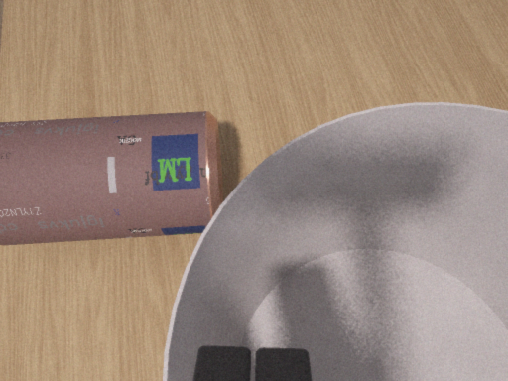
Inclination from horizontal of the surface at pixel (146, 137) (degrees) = 5
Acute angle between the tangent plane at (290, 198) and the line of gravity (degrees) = 4
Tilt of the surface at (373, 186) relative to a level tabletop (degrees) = 84
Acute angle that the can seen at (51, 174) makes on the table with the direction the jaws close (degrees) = 6
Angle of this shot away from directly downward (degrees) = 27
